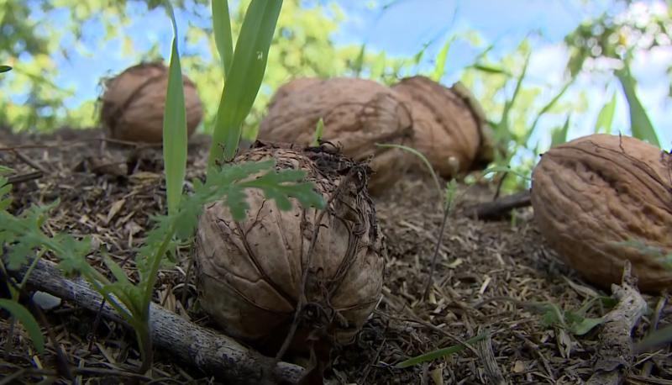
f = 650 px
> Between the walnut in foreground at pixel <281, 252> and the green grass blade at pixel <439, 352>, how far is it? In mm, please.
33 mm
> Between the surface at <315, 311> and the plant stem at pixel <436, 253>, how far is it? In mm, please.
51 mm
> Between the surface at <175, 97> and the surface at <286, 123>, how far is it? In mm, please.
77 mm
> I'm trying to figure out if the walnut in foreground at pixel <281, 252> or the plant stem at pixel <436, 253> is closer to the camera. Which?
The walnut in foreground
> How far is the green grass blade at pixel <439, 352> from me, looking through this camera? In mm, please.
115 mm
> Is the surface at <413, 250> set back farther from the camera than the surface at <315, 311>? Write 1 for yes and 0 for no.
1
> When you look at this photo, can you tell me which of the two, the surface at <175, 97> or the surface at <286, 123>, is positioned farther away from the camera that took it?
The surface at <286, 123>
